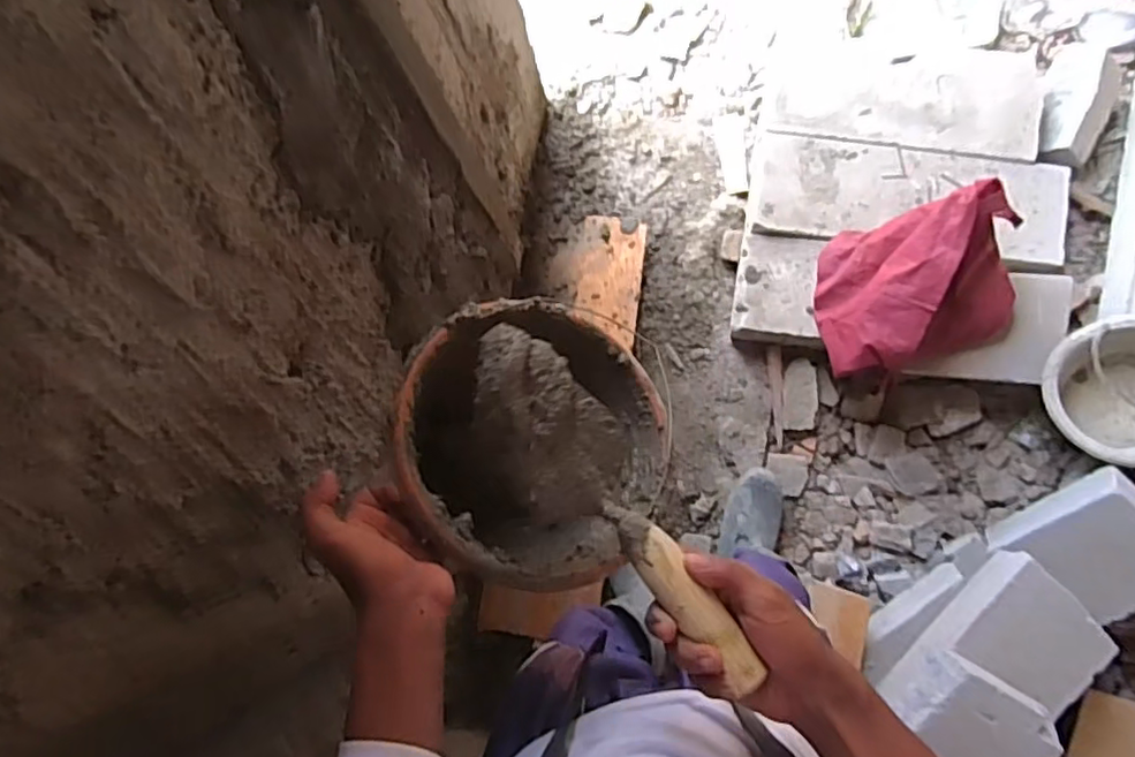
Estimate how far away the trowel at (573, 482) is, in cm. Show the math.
Opposite edges: (520, 326), (731, 700)
True span: about 30.5 cm
Span in the image = sqrt((731 - 520)^2 + (700 - 326)^2) = 429 px
Focal length: about 700 px
Distance from the camera = focal length * true span / span in the image = 700 * 30.5 / 429 = 49.8 cm
